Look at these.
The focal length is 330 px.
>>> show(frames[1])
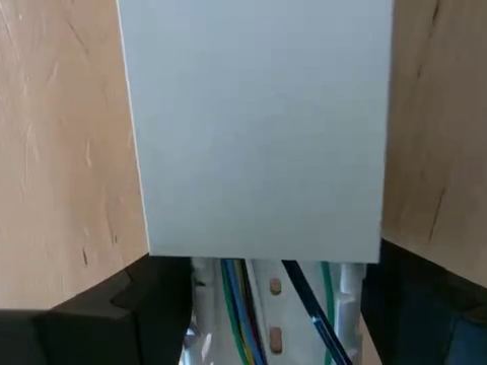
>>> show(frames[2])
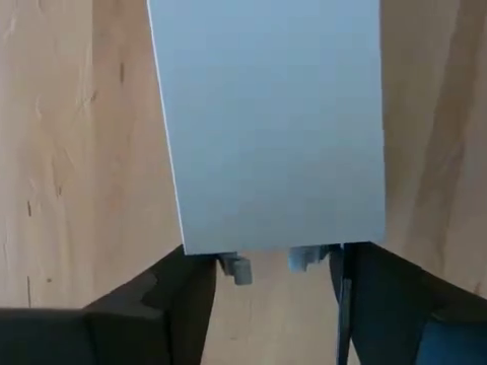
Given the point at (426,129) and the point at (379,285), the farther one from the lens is the point at (426,129).
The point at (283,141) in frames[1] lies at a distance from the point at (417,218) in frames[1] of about 75 millimetres.
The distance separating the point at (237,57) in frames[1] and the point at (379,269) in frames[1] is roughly 61 millimetres.
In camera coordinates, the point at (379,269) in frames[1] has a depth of 83 millimetres.
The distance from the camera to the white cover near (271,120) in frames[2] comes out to 71 millimetres.
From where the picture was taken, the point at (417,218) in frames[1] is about 115 millimetres away.
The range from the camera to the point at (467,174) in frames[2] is 125 millimetres.
